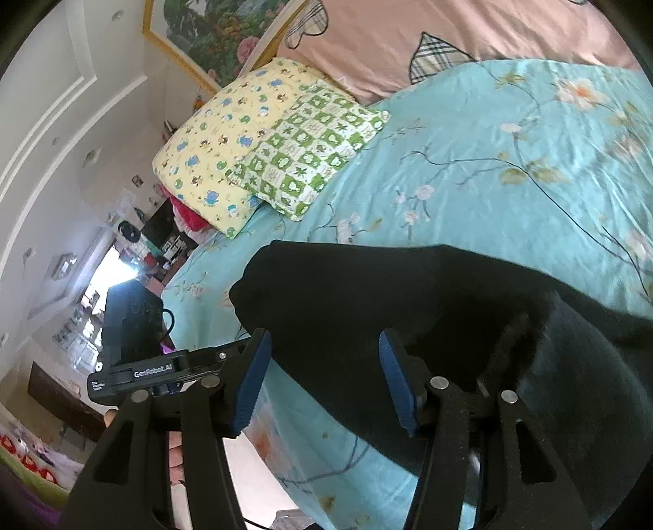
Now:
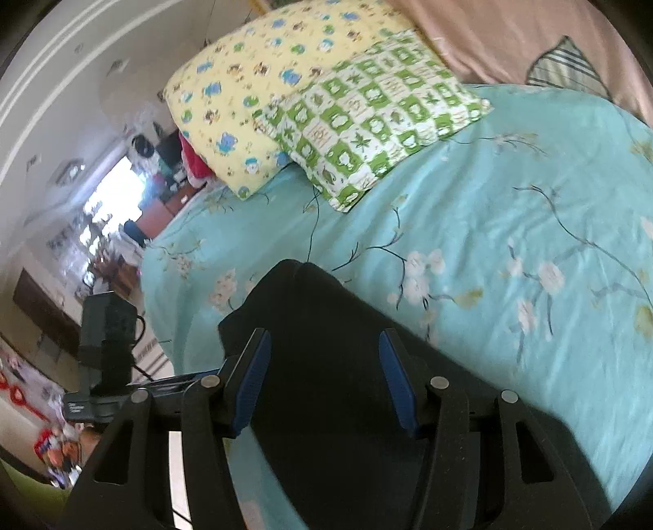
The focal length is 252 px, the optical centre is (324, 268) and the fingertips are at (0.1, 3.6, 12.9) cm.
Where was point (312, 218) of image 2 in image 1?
[281, 231]
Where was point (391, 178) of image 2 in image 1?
[326, 188]
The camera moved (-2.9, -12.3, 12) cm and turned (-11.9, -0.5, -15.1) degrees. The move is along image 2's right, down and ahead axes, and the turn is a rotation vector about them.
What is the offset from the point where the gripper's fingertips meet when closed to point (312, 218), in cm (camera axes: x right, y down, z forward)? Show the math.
Same point in image 1: (281, 231)
Lens distortion: small
With the camera's turn undone = (281, 231) rotated by (11.9, 0.5, 15.1) degrees = (300, 165)
Disparity in y = 165 - 218 = -53 px
Pixels from centre = 165 - 268 = -103 px
Depth = (focal length * move down - pixels from centre * move ahead) / disparity = (252 * (-12.3) - (-103) * 12) / (-53) = (-3099.6 - (-1236)) / (-53) = -1863.6 / (-53) = 35.2 cm
Right of the camera ~ -1.6 cm
Down from the camera ~ -7.1 cm
Offset = (right, down, depth) - fingertips = (-1.6, -7.1, 35.2) - (0.1, 3.6, 12.9) = (-1.7, -10.7, 22.3) cm
Between the fingers? no
